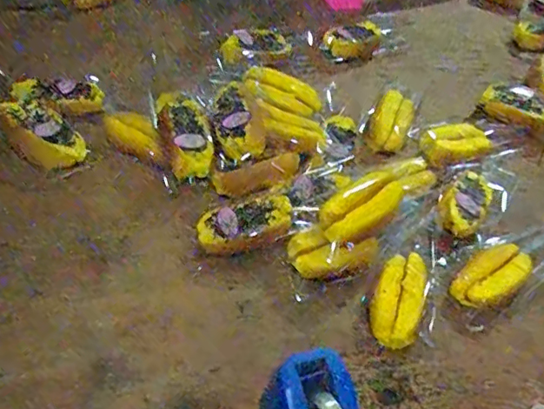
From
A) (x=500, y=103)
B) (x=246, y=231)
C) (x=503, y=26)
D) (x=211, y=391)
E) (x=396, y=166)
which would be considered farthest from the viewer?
(x=503, y=26)

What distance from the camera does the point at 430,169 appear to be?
81.2 centimetres

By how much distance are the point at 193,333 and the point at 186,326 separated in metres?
0.01

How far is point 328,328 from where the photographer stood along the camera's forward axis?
0.68 metres

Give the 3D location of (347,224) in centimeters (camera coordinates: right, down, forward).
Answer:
(9.7, 2.6, 69.9)

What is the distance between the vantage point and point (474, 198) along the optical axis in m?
0.79

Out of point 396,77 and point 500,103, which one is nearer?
point 500,103

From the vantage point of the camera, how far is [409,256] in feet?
2.33

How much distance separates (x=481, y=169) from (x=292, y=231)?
35.8 cm

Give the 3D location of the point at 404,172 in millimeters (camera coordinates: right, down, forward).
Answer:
(193, -46, 792)

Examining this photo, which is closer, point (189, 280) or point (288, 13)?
point (189, 280)

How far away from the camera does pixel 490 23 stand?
1217mm

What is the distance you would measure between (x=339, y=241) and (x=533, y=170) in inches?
16.35

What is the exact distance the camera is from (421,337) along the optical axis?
654 mm

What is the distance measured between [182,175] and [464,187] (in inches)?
16.11

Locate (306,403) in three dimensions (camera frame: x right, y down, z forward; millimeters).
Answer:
(32, 184, 502)

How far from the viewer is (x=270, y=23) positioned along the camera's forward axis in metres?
0.99

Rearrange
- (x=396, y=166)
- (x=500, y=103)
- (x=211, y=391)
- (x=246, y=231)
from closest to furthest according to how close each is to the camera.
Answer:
(x=211, y=391) → (x=246, y=231) → (x=396, y=166) → (x=500, y=103)

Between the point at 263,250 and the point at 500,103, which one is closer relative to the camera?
the point at 263,250

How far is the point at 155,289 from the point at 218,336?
9.5cm

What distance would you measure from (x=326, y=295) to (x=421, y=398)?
163 millimetres

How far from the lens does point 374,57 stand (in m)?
1.06

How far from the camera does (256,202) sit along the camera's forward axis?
2.309 ft
